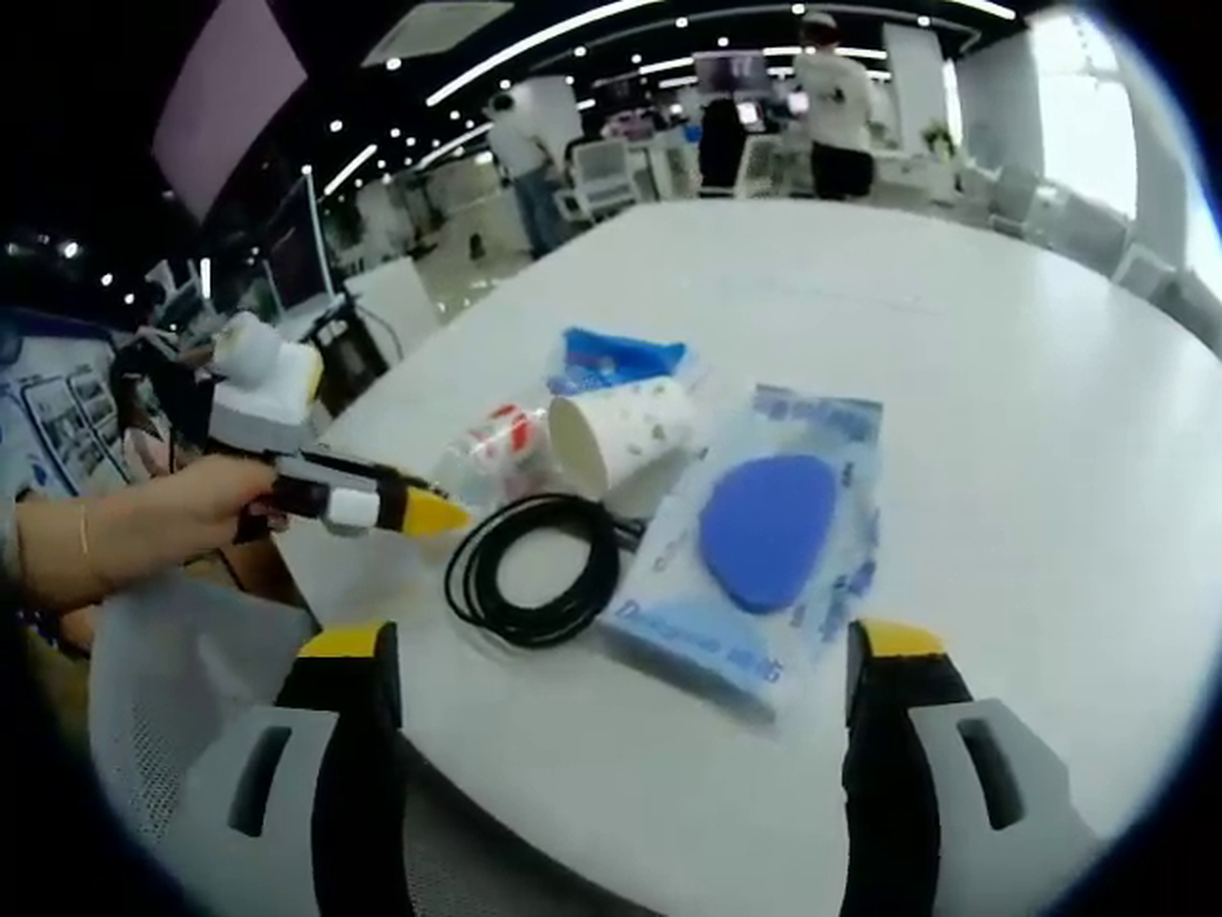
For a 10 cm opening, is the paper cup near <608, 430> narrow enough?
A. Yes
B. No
A
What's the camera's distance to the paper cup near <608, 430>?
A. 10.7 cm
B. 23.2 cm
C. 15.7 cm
B
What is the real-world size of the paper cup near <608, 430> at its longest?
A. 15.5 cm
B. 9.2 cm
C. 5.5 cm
B
